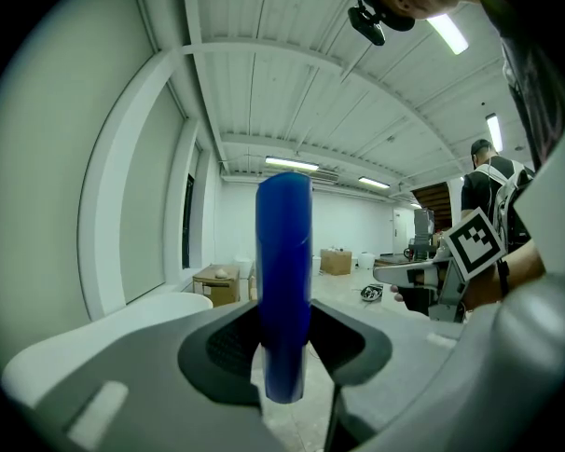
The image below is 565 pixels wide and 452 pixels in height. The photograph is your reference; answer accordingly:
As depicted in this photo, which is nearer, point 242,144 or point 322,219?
point 242,144

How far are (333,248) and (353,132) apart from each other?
123.13 inches

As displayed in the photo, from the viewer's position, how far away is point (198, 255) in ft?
6.73

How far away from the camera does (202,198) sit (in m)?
2.16

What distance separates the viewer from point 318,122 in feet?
6.47

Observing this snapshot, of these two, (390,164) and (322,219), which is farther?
(322,219)

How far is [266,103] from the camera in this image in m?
1.65

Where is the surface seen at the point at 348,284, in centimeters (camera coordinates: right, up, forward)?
(137.7, -122.0, 265.3)

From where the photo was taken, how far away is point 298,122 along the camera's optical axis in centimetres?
201.4

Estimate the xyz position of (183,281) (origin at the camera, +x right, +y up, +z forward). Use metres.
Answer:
(-1.161, -0.649, 1.370)

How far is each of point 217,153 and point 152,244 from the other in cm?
243.9

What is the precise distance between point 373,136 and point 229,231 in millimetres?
3791

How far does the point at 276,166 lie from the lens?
136.81 inches

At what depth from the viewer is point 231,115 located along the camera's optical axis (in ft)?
5.94

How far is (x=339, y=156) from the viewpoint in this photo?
2692 mm

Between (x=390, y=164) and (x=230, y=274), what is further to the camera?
(x=390, y=164)

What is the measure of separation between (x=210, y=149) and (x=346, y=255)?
3.87 metres
